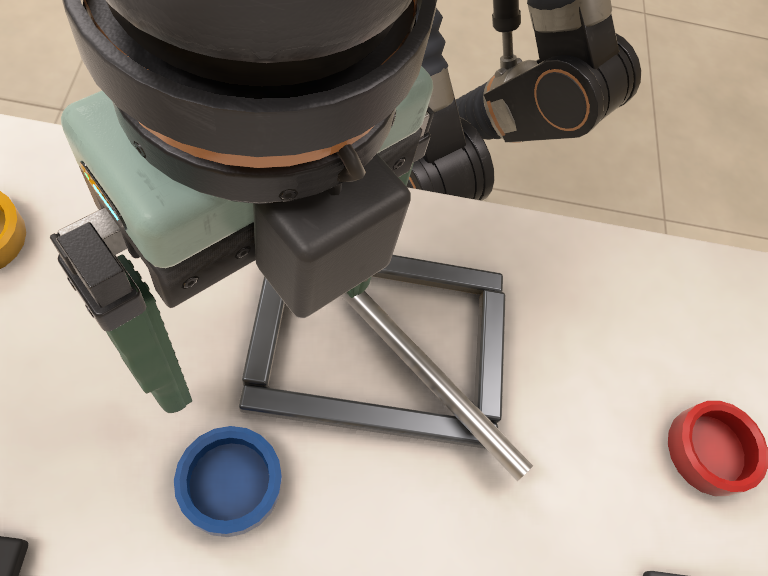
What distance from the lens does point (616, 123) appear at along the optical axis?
4.741ft

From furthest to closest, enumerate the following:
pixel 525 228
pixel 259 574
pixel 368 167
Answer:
pixel 525 228 > pixel 259 574 > pixel 368 167

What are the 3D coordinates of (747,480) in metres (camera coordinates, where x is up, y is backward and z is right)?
(-0.090, -0.310, 0.170)

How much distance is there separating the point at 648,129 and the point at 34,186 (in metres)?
1.379

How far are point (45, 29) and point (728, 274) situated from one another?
1.386 meters

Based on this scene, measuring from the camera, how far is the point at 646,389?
0.338m

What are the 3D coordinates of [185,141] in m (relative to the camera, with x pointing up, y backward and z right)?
(0.026, -0.118, -0.035)

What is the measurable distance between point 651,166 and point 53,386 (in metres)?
1.355

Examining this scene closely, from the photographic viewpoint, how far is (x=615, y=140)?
4.668 ft

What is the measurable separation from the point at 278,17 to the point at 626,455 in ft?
0.945

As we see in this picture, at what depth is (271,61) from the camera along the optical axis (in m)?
0.105

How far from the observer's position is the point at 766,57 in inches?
63.59

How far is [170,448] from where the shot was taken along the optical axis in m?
0.291

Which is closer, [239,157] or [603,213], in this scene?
[239,157]

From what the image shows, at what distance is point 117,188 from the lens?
0.138 meters

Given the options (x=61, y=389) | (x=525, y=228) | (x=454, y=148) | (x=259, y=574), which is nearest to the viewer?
(x=259, y=574)

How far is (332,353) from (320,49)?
22.7 cm

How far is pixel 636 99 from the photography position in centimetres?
148.6

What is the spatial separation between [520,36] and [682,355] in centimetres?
132.9

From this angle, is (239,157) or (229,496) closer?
(239,157)

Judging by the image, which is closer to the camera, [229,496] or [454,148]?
[229,496]

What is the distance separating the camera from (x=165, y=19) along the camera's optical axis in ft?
0.324

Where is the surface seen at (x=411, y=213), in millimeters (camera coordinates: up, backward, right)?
(41, -363, 15)
